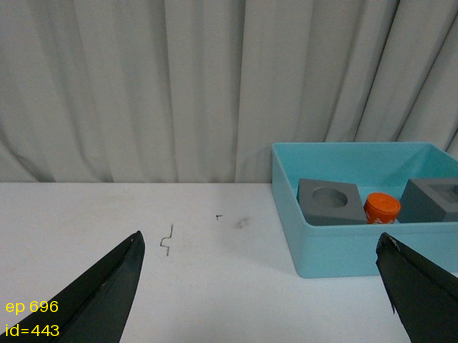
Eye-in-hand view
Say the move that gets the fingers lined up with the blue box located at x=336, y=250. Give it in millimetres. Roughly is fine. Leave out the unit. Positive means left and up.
-129, -195
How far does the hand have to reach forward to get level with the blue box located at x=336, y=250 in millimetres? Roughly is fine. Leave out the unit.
189
